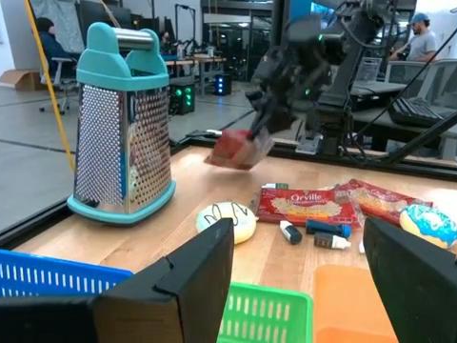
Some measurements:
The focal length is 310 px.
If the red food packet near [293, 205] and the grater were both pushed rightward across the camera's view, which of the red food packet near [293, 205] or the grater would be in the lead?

the red food packet

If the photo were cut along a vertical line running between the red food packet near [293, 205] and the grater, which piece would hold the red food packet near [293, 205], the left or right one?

right

